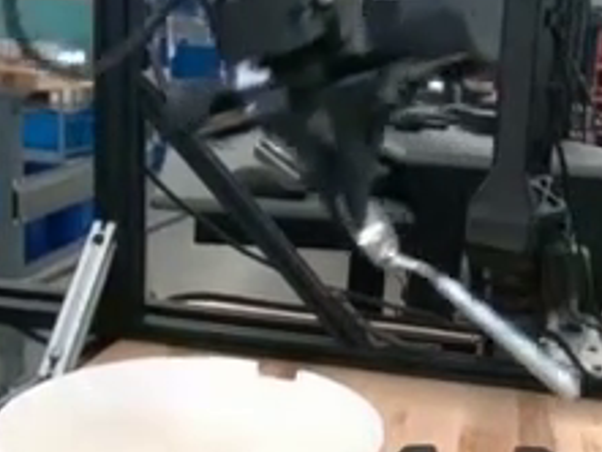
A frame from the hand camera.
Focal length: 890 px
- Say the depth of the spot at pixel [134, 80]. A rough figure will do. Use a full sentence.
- From the viewpoint of this photo, the spot at pixel [134, 80] is 81 cm away.
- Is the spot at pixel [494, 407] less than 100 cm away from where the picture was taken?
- yep
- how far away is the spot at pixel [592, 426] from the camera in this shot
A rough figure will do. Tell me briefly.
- The depth of the spot at pixel [592, 426] is 71 cm.
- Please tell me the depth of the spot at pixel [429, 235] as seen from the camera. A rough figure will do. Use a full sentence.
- The camera is separated from the spot at pixel [429, 235] by 135 cm.
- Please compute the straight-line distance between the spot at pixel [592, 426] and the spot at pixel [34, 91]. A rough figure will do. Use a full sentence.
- The real-world distance between the spot at pixel [592, 426] and the spot at pixel [34, 91] is approximately 226 cm.
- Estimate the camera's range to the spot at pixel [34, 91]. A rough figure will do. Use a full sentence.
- The spot at pixel [34, 91] appears at a camera distance of 266 cm.
